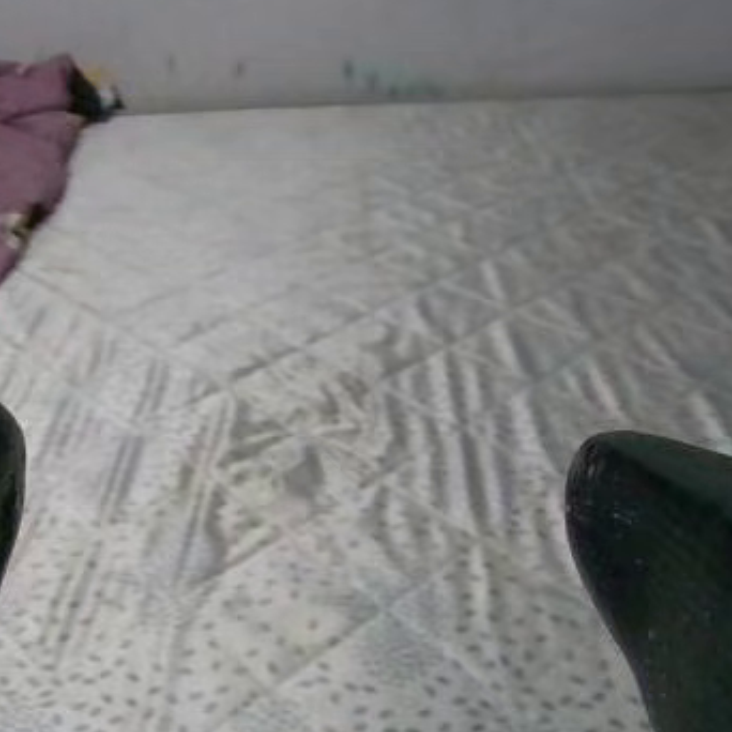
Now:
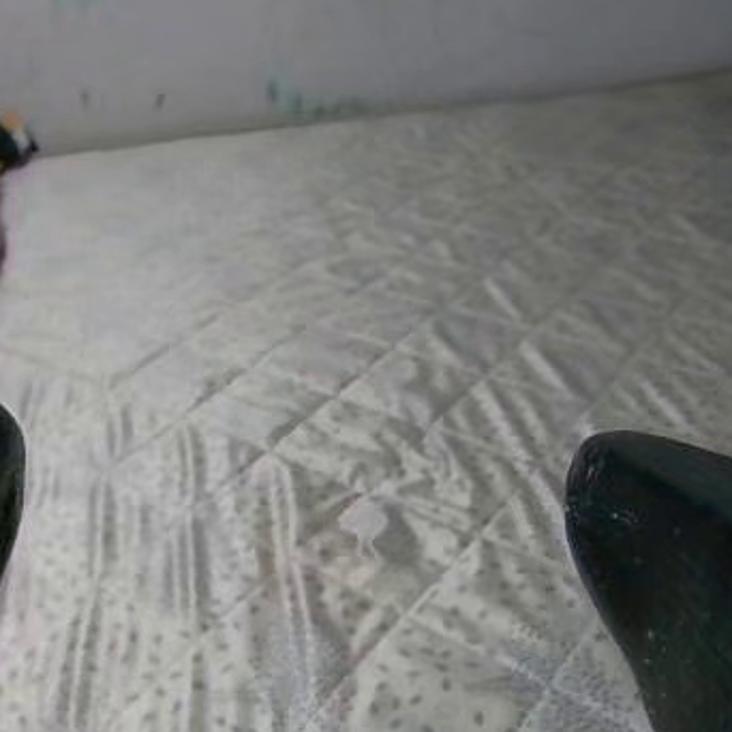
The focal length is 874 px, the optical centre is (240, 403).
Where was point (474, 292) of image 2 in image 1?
[469, 271]
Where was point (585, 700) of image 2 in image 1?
[411, 625]
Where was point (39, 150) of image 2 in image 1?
[124, 108]
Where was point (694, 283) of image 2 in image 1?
[690, 285]
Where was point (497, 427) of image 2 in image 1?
[436, 391]
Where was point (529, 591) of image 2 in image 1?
[402, 531]
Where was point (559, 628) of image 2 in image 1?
[415, 564]
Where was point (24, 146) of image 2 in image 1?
[109, 103]
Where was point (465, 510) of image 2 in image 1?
[376, 458]
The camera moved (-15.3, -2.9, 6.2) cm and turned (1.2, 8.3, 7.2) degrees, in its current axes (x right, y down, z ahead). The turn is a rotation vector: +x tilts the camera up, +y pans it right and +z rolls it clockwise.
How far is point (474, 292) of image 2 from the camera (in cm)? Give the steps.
Same point in image 1: (469, 271)
Lens distortion: small
With the camera's turn undone = (469, 271) rotated by (-1.2, -8.3, -7.2) degrees = (321, 274)
Parallax in x = 321 − 474 = -153 px
Pixels from centre = 321 − 240 = 81 px
Depth = (focal length × move right − pixels from centre × move ahead) / parallax = (874 × (-15.3) − 81 × 6.2) / (-153) = (-13372.2 − 502.2) / (-153) = -13874.4 / (-153) = 90.7 cm
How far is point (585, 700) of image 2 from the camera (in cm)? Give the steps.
Same point in image 1: (411, 625)
Lens distortion: small
With the camera's turn undone = (411, 625) rotated by (-1.2, -8.3, -7.2) degrees = (310, 625)
Parallax in x = 310 − 585 = -275 px
Pixels from centre = 310 − 240 = 70 px
Depth = (focal length × move right − pixels from centre × move ahead) / parallax = (874 × (-15.3) − 70 × 6.2) / (-275) = (-13372.2 − 434) / (-275) = -13806.2 / (-275) = 50.2 cm
